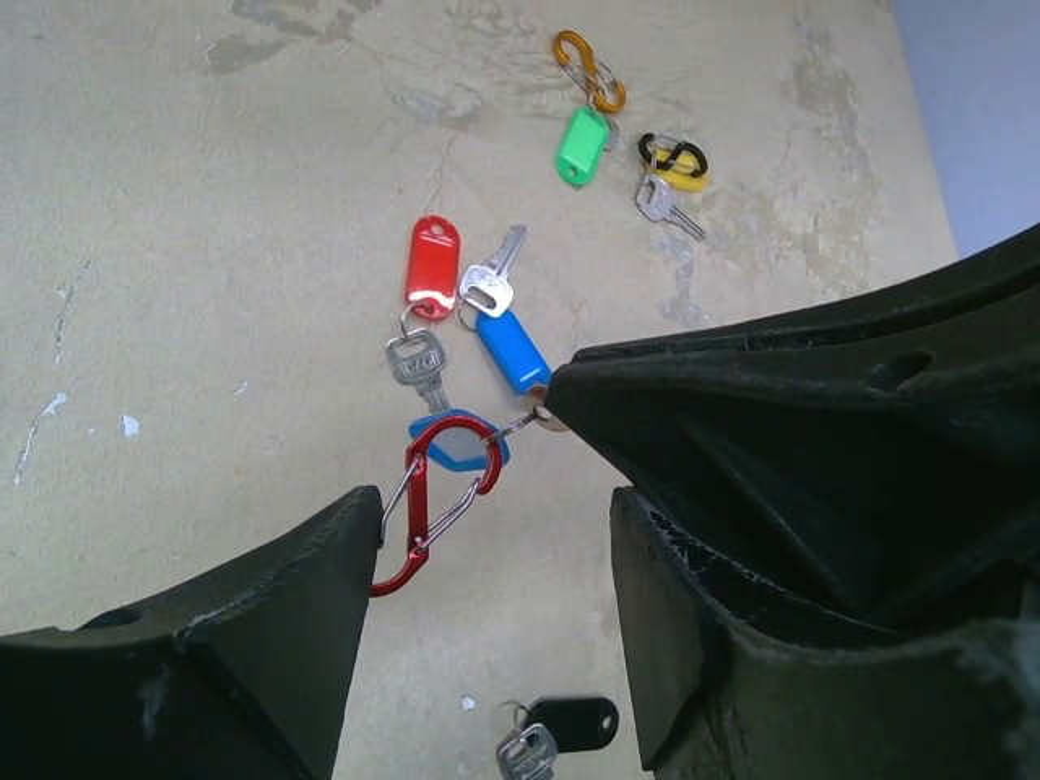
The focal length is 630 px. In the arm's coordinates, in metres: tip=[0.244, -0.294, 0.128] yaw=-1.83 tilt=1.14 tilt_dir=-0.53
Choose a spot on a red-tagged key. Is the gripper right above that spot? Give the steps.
Red-tagged key: pixel (431, 283)
Going straight down, the gripper lands at: (355, 519)
Gap right in the picture ≈ 0.024 m
Gap up in the picture ≈ 0.100 m
Picture right, in the arm's axes = (cos(yaw), sin(yaw)) = (cos(-1.83), sin(-1.83)) = (-0.256, -0.967)
Picture up, in the arm's axes = (-sin(yaw), cos(yaw)) = (0.967, -0.256)
Move = gap right × picture right + gap up × picture up = 0.024 × (-0.256, -0.967) + 0.100 × (0.967, -0.256) = (0.091, -0.049) m
Goal = tip + move = (0.244, -0.294) + (0.091, -0.049) = (0.335, -0.343) m
Distance to move = √(0.091² + (-0.049)²) = 0.103 m
Lined up (within 0.02 m)? 0.103 ≥ 0.02, so no
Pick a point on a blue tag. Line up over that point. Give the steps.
Blue tag: pixel (517, 358)
Going straight down, the gripper lands at: (355, 519)
Gap right in the picture ≈ 0.066 m
Gap up in the picture ≈ 0.072 m
Picture right, in the arm's axes = (cos(yaw), sin(yaw)) = (cos(-1.83), sin(-1.83)) = (-0.256, -0.967)
Picture up, in the arm's axes = (-sin(yaw), cos(yaw)) = (0.967, -0.256)
Move = gap right × picture right + gap up × picture up = 0.066 × (-0.256, -0.967) + 0.072 × (0.967, -0.256) = (0.053, -0.082) m
Goal = tip + move = (0.244, -0.294) + (0.053, -0.082) = (0.297, -0.376) m
Distance to move = √(0.053² + (-0.082)²) = 0.098 m
Already lined up (within 0.02 m)? 0.098 ≥ 0.02, so no
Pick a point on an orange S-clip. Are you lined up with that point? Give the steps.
Orange S-clip: pixel (593, 77)
Going straight down, the gripper lands at: (355, 519)
Gap right in the picture ≈ 0.111 m
Gap up in the picture ≈ 0.240 m
Picture right, in the arm's axes = (cos(yaw), sin(yaw)) = (cos(-1.83), sin(-1.83)) = (-0.256, -0.967)
Picture up, in the arm's axes = (-sin(yaw), cos(yaw)) = (0.967, -0.256)
Move = gap right × picture right + gap up × picture up = 0.111 × (-0.256, -0.967) + 0.240 × (0.967, -0.256) = (0.204, -0.169) m
Goal = tip + move = (0.244, -0.294) + (0.204, -0.169) = (0.448, -0.463) m
Distance to move = √(0.204² + (-0.169)²) = 0.265 m
Lined up (within 0.02 m)? 0.265 ≥ 0.02, so no
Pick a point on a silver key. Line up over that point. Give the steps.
Silver key: pixel (655, 203)
Going straight down, the gripper lands at: (355, 519)
Gap right in the picture ≈ 0.156 m
Gap up in the picture ≈ 0.178 m
Picture right, in the arm's axes = (cos(yaw), sin(yaw)) = (cos(-1.83), sin(-1.83)) = (-0.256, -0.967)
Picture up, in the arm's axes = (-sin(yaw), cos(yaw)) = (0.967, -0.256)
Move = gap right × picture right + gap up × picture up = 0.156 × (-0.256, -0.967) + 0.178 × (0.967, -0.256) = (0.132, -0.196) m
Goal = tip + move = (0.244, -0.294) + (0.132, -0.196) = (0.376, -0.490) m
Distance to move = √(0.132² + (-0.196)²) = 0.236 m
Already lined up (within 0.02 m)? 0.236 ≥ 0.02, so no
